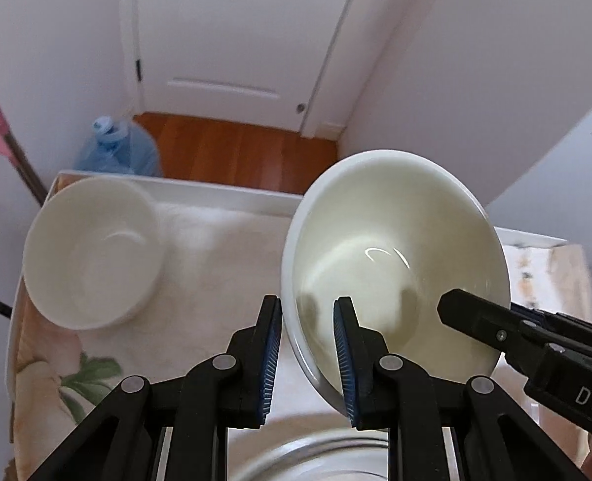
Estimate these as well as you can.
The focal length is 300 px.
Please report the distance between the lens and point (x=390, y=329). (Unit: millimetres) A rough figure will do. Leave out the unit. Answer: 155
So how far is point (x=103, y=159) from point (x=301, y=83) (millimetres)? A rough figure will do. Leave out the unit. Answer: 794
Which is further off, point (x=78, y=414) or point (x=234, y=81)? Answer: point (x=234, y=81)
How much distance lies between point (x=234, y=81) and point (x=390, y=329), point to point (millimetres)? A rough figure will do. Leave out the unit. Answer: 1162
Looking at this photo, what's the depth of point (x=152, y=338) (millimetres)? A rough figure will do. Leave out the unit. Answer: 191
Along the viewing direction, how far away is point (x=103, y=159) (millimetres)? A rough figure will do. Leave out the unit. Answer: 601
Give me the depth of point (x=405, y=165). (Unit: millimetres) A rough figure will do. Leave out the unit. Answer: 136
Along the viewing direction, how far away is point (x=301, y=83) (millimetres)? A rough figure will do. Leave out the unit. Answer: 1072
